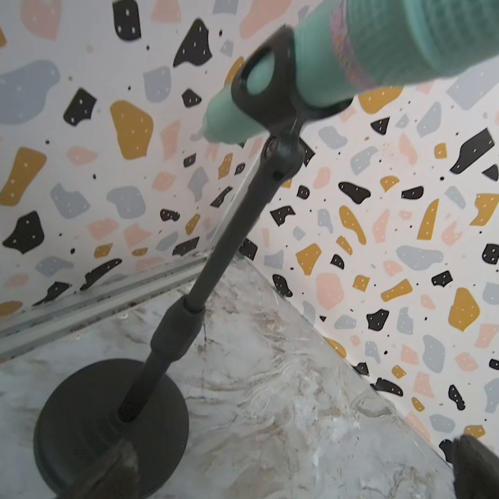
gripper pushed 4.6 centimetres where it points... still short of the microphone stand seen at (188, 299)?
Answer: yes
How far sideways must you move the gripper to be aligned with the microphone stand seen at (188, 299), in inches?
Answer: left 2.5 inches
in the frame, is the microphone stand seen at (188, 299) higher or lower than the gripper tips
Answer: higher
